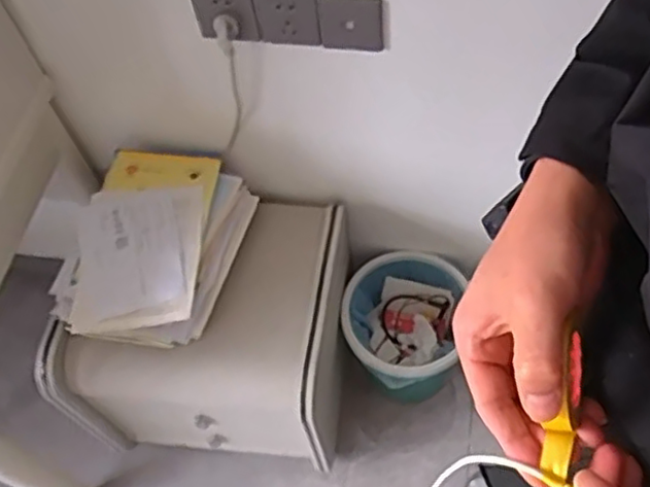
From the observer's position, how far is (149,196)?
1.148 m

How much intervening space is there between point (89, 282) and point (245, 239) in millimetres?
254

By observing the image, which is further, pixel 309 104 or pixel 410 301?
pixel 410 301

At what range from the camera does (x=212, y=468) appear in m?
1.439

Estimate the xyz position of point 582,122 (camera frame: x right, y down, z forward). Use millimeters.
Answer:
(148, -70, 382)

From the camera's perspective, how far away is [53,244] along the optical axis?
5.253ft

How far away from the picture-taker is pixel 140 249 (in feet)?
3.588

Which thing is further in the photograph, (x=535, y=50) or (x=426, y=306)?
(x=426, y=306)

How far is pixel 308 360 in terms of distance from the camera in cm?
112.9

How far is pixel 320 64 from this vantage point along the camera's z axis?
101.0 cm

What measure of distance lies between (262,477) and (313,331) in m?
0.449

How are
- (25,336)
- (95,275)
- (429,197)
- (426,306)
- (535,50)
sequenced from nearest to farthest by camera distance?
1. (535,50)
2. (95,275)
3. (429,197)
4. (426,306)
5. (25,336)

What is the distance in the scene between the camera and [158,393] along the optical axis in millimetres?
1110

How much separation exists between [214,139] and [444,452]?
828 mm

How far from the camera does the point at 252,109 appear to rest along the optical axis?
109.5cm

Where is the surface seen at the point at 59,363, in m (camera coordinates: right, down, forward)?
(-0.417, 0.191, 1.139)

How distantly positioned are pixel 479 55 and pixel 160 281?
1.901 ft

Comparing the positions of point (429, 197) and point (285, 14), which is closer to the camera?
point (285, 14)

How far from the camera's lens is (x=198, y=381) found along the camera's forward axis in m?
1.108

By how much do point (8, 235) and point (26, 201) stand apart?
0.066 m

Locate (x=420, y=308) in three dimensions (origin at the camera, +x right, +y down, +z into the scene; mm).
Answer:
(202, 135, 1422)

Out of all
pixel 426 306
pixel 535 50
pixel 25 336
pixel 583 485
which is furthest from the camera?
pixel 25 336

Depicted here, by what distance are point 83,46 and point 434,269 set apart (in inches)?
28.55
